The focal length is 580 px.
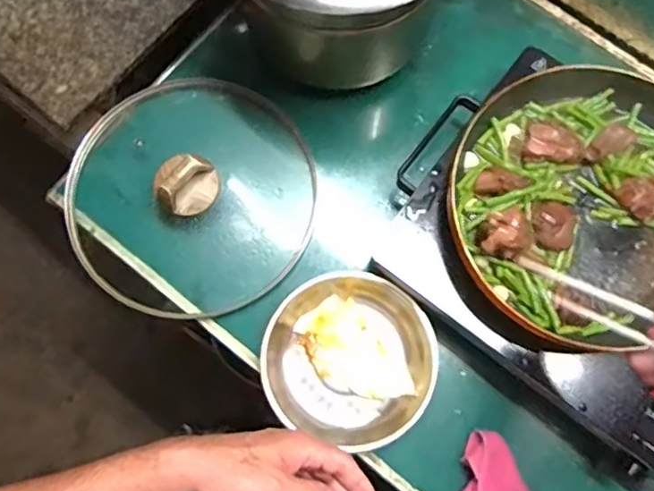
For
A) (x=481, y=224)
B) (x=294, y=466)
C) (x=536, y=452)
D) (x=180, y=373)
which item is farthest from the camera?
(x=180, y=373)

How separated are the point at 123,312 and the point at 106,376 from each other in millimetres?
162

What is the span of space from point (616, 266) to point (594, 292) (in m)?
0.138

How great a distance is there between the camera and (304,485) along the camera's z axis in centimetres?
45.5

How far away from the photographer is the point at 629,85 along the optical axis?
724 mm

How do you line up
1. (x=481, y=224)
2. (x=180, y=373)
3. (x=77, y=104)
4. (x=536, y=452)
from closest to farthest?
(x=481, y=224), (x=536, y=452), (x=77, y=104), (x=180, y=373)

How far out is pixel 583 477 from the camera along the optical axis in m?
0.634

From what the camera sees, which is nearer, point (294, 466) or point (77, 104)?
point (294, 466)

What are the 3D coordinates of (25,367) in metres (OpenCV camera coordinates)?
(-0.744, 0.300, 1.460)

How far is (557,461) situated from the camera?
2.110 feet

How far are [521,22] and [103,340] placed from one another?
1.196m

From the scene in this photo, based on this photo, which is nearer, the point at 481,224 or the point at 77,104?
the point at 481,224

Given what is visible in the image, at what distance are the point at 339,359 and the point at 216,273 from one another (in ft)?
0.554

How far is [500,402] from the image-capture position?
64.2cm

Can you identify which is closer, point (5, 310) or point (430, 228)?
point (430, 228)

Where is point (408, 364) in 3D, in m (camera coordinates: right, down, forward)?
(0.089, 0.130, 0.637)

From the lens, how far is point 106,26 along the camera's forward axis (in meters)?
0.767

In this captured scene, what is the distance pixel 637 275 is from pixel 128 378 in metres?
1.219

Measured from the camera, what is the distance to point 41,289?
4.912 feet

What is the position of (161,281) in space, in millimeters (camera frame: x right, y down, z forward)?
(-184, 40, 651)

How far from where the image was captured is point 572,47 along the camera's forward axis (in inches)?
28.90

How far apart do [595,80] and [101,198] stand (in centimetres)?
63.2

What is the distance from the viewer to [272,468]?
44.3 cm
